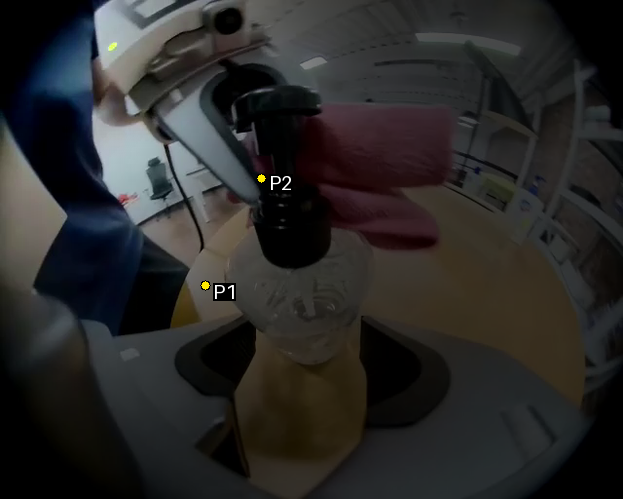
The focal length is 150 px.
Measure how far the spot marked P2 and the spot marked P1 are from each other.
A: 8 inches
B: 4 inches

A: 8 inches

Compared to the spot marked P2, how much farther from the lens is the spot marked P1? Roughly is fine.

4 inches.

